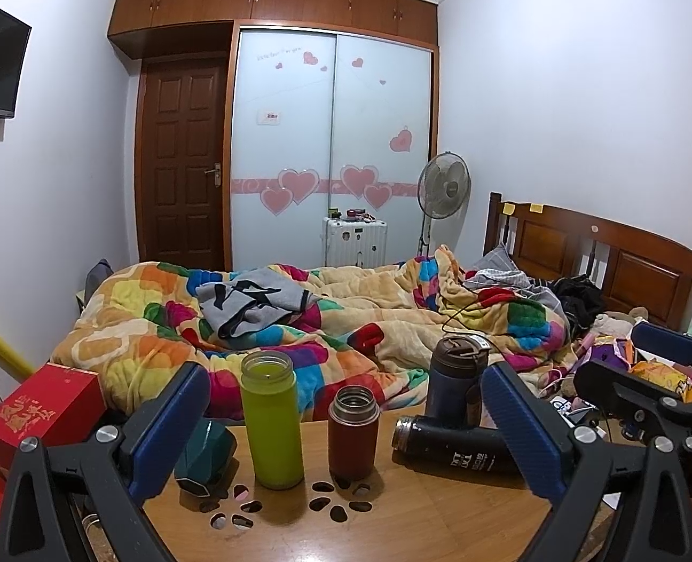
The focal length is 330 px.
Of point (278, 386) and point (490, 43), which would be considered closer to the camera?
point (278, 386)

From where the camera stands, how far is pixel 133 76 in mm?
2028

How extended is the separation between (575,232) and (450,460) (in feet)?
4.23

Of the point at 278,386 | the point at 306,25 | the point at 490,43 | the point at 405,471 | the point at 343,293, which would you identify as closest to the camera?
the point at 278,386

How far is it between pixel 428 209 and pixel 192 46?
2.33 meters

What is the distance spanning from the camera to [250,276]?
3.552ft

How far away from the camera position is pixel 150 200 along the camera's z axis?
2476 millimetres

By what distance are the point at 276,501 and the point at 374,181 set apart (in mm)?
2265

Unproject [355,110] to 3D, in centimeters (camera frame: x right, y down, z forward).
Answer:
(6.7, -122.9, 213.9)

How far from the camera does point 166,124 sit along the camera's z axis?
7.531ft

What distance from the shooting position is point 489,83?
1.63m

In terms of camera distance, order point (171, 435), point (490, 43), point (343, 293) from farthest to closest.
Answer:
point (490, 43), point (343, 293), point (171, 435)

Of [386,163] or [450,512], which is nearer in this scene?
[450,512]

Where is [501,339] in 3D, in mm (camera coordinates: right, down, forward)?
(460, 175, 886)

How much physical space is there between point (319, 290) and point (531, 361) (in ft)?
2.66

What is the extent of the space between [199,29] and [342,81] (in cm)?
117.5

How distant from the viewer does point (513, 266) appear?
1555 millimetres

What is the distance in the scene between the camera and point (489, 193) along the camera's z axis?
1.82 meters

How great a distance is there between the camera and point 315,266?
95.92 inches

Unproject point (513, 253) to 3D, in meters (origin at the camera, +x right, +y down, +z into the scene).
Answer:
(0.910, -0.146, 1.617)

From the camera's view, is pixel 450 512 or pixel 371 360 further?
pixel 371 360

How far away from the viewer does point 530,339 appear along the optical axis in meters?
0.84

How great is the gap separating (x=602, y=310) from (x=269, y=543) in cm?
123.3
